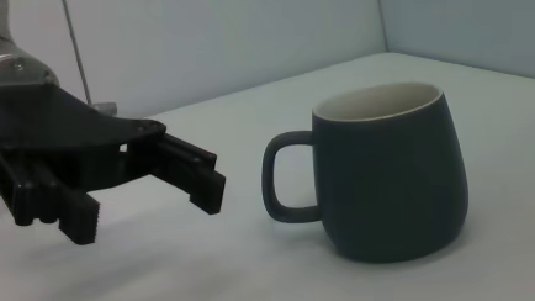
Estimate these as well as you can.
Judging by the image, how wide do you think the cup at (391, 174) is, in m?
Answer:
About 0.136 metres.
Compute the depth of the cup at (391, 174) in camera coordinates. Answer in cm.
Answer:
About 43.2 centimetres.
